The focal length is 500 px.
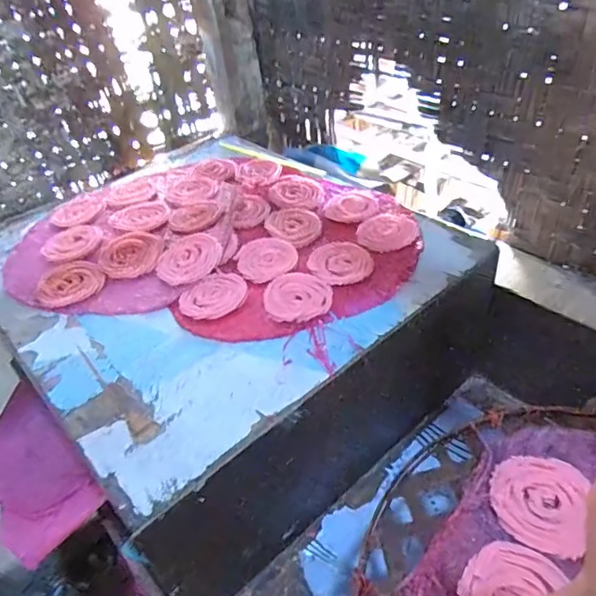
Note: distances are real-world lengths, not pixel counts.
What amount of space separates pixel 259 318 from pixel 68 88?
726mm

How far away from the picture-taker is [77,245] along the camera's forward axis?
698mm

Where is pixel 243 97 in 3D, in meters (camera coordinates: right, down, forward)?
(-0.126, -0.464, 1.164)

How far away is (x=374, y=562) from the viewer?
39.0 centimetres

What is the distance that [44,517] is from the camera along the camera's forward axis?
2.132 feet

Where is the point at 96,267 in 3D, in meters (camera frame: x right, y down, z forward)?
(-0.264, -0.040, 0.659)

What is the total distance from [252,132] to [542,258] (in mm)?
728

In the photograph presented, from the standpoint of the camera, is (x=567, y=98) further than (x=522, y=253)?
No

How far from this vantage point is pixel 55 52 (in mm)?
944

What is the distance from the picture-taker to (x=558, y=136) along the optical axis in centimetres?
72.1

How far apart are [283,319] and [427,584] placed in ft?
0.956

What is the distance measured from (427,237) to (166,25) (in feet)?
2.505

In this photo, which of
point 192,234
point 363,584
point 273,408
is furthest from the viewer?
point 192,234

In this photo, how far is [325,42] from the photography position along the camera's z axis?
0.975 metres

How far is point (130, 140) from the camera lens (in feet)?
3.606

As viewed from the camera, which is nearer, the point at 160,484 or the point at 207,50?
the point at 160,484

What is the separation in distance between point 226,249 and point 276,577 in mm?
403

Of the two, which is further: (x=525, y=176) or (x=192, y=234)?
(x=525, y=176)

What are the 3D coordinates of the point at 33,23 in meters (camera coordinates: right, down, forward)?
(-0.478, -0.497, 0.908)

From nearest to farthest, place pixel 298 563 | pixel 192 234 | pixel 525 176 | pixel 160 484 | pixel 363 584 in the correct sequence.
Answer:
pixel 363 584 < pixel 160 484 < pixel 298 563 < pixel 192 234 < pixel 525 176

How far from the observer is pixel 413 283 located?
596 mm

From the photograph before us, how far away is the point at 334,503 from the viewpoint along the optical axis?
642 millimetres

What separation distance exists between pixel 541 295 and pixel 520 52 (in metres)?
0.349
